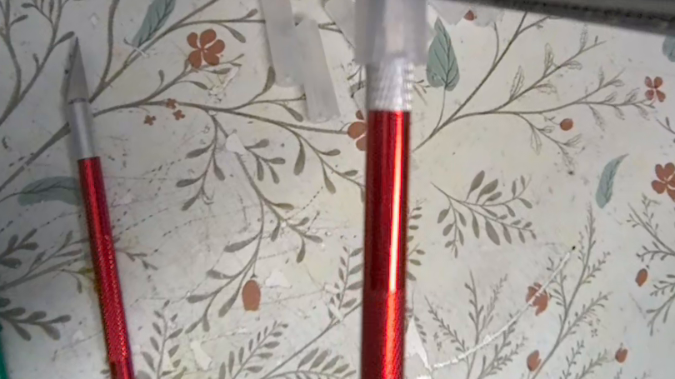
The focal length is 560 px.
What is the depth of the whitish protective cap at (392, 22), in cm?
8.7
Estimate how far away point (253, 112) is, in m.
0.230
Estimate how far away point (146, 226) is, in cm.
20.8
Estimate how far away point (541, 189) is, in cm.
26.6
